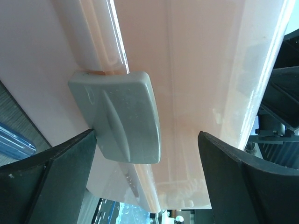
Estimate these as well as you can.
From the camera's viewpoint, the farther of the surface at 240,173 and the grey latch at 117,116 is the grey latch at 117,116.
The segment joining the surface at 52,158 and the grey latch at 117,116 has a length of 5 cm.
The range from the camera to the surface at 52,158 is 9 cm.
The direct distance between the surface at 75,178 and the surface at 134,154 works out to 5 cm.
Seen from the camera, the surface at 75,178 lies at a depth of 11 cm.
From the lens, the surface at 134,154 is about 15 cm away.
